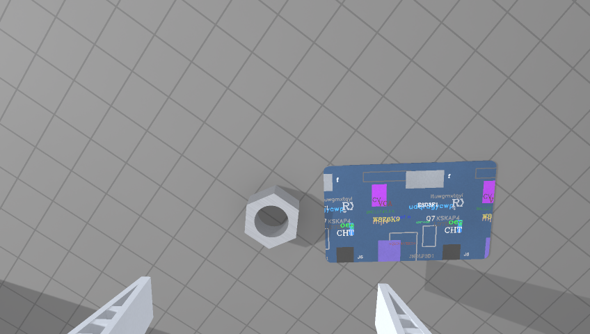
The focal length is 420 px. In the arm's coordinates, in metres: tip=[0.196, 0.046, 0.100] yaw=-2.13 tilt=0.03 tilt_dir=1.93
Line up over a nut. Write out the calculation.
Nut: pixel (267, 231)
Spot straight below the gripper: (279, 211)
Offset right in the picture ≈ -0.006 m
Offset up in the picture ≈ -0.008 m
Picture right, in the arm's axes = (cos(yaw), sin(yaw)) = (cos(-2.13), sin(-2.13)) = (-0.531, -0.848)
Picture up, in the arm's axes = (-sin(yaw), cos(yaw)) = (0.848, -0.531)
Move = offset right · picture right + offset up · picture up = -0.006 · (-0.531, -0.848) + (-0.008) · (0.848, -0.531) = (-0.004, 0.009) m
Target = tip + move = (0.196, 0.046) + (-0.004, 0.009) = (0.192, 0.055) m
Length of the move = √((-0.004)² + 0.009²) = 0.010 m
Lined up before moving (within 0.02 m)? 0.010 < 0.02, so yes
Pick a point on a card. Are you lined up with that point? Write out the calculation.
Card: pixel (408, 211)
Spot straight below the gripper: (279, 211)
Offset right in the picture ≈ 0.067 m
Offset up in the picture ≈ 0.003 m
Picture right, in the arm's axes = (cos(yaw), sin(yaw)) = (cos(-2.13), sin(-2.13)) = (-0.531, -0.848)
Picture up, in the arm's axes = (-sin(yaw), cos(yaw)) = (0.848, -0.531)
Move = offset right · picture right + offset up · picture up = 0.067 · (-0.531, -0.848) + 0.003 · (0.848, -0.531) = (-0.033, -0.058) m
Target = tip + move = (0.196, 0.046) + (-0.033, -0.058) = (0.163, -0.012) m
Length of the move = √((-0.033)² + (-0.058)²) = 0.067 m
Lined up (within 0.02 m)? 0.067 ≥ 0.02, so no
